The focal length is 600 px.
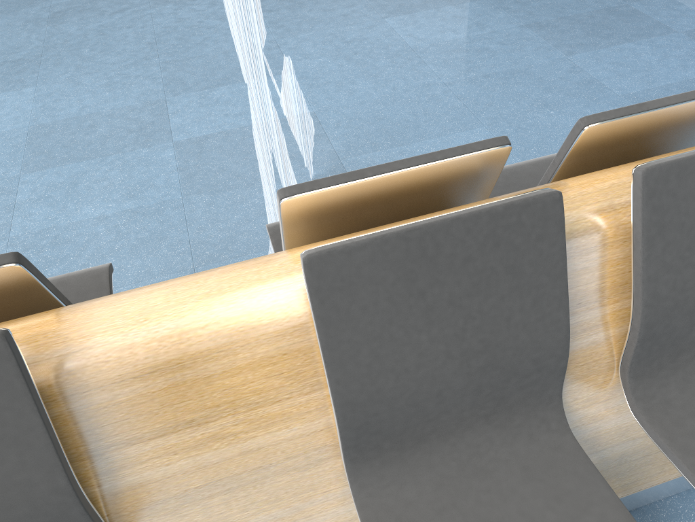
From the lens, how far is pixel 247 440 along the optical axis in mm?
1181

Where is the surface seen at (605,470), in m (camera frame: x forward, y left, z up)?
(1.47, -0.63, -0.51)

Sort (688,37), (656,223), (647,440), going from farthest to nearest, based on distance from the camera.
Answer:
1. (688,37)
2. (647,440)
3. (656,223)

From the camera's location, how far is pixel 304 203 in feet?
3.86

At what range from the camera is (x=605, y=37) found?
11.6 feet

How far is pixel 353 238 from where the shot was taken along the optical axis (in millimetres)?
1038

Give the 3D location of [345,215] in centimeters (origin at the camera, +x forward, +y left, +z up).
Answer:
(127, 0, 10)

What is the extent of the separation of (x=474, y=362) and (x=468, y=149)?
422mm

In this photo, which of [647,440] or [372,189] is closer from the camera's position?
[372,189]

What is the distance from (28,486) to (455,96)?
2.71 meters

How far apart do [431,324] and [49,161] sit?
2560mm

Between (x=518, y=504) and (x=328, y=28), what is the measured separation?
3.43 meters

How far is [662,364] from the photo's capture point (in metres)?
1.34

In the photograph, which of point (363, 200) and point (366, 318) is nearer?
point (366, 318)

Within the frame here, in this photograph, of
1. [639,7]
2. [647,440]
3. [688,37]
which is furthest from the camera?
[639,7]

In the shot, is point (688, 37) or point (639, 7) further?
point (639, 7)

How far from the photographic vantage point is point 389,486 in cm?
123

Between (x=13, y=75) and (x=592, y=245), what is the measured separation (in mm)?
3780

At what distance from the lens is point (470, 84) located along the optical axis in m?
3.24

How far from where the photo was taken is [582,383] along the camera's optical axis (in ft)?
4.43

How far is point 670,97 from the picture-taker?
129 cm

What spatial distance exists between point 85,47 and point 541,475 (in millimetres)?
3947

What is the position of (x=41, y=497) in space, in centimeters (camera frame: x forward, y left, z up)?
(103, 53, -41)
